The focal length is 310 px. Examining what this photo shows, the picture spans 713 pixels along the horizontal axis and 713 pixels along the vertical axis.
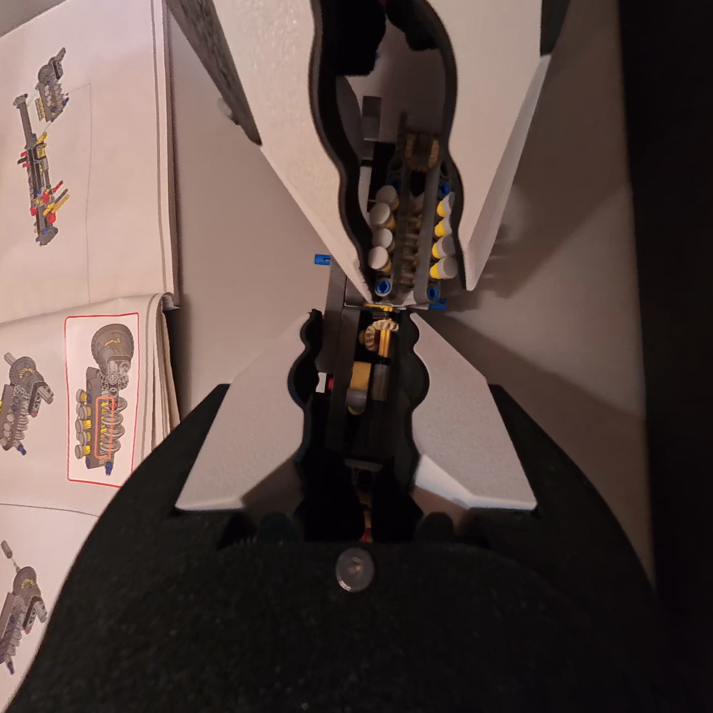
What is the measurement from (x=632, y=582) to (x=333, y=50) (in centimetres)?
13.5

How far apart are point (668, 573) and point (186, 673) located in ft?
0.51

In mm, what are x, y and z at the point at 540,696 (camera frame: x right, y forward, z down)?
(23, 39, 42)

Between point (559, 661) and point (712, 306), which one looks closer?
point (559, 661)

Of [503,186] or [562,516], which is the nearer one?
[562,516]

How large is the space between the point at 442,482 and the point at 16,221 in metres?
0.34

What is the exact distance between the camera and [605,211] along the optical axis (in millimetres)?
134

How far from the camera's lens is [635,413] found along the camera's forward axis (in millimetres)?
124

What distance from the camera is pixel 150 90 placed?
0.21 metres

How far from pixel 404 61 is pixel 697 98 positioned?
131 millimetres

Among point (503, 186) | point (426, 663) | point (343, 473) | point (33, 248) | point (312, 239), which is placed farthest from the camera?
point (33, 248)

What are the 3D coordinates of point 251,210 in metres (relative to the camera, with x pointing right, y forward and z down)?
(-0.062, 0.184, -0.086)

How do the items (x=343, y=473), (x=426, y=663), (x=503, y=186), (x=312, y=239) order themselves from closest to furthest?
(x=426, y=663), (x=503, y=186), (x=343, y=473), (x=312, y=239)

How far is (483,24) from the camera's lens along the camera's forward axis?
0.219 feet

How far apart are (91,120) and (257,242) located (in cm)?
17.4

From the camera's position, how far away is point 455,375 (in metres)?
0.10

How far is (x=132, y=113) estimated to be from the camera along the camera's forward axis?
0.21 metres

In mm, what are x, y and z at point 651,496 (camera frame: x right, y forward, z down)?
(114, 119, 54)

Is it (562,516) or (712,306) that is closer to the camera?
(562,516)

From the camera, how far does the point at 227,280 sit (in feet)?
0.60

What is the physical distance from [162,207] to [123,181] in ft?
0.14

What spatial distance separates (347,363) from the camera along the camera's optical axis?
13.6 centimetres

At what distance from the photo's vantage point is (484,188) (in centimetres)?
8.7
